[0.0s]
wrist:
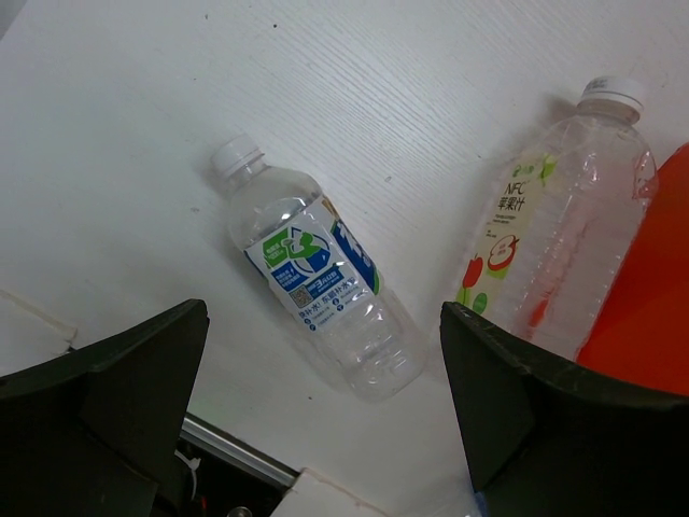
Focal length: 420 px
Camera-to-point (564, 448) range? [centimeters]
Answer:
6.7
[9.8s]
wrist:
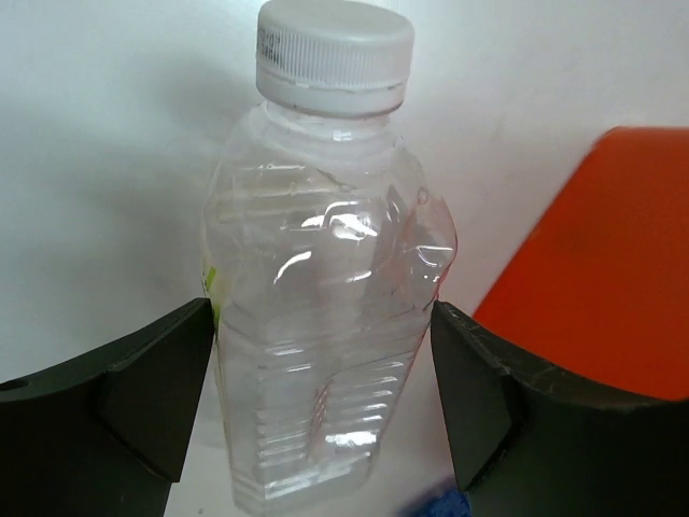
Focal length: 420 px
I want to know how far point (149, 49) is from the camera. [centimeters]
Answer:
18.8
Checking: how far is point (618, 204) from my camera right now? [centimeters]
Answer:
23.9
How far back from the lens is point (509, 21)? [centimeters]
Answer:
23.2
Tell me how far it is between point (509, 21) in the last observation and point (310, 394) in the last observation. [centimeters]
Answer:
22.3
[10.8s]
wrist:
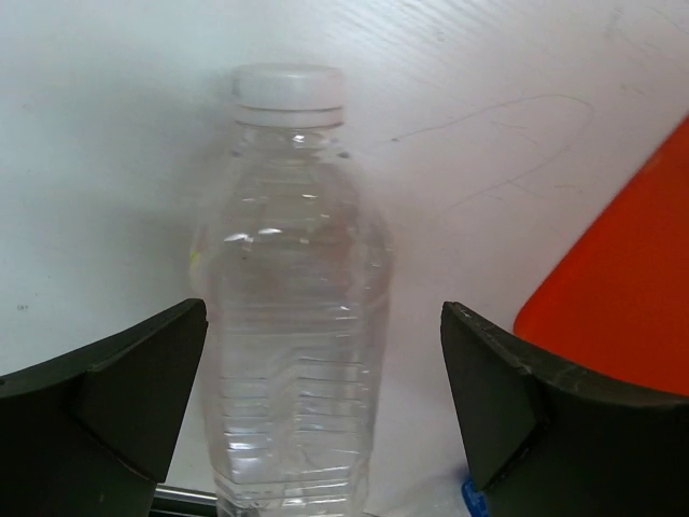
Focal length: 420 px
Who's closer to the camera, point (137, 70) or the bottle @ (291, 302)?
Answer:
point (137, 70)
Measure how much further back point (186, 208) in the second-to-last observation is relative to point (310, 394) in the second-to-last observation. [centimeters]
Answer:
5.7
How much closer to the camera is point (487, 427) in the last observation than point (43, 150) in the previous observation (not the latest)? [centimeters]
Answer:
8.8
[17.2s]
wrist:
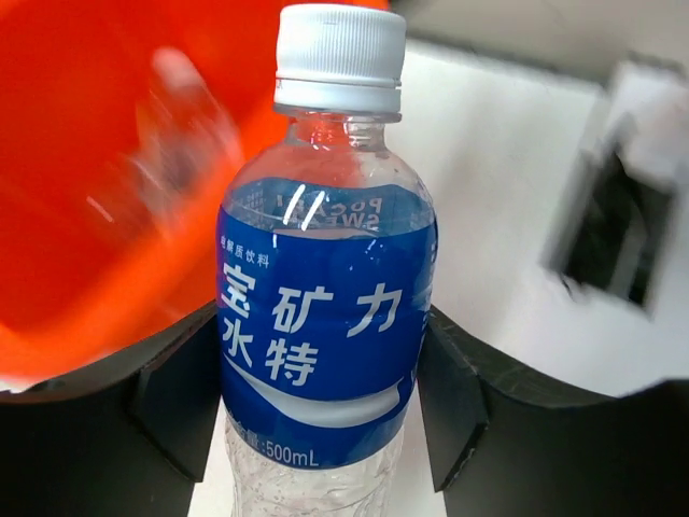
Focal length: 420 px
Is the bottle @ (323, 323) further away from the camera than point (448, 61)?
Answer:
No
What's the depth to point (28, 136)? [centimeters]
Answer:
34.8
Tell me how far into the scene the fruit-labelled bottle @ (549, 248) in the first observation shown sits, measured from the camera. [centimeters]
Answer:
26.5
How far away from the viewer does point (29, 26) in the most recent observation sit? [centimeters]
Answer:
31.5
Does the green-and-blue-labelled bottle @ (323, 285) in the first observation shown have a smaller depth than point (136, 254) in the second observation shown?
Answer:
No
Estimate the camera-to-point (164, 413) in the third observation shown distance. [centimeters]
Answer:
11.6
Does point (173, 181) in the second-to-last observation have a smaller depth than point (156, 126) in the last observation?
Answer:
Yes
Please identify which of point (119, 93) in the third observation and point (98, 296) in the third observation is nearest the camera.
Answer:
point (119, 93) in the third observation
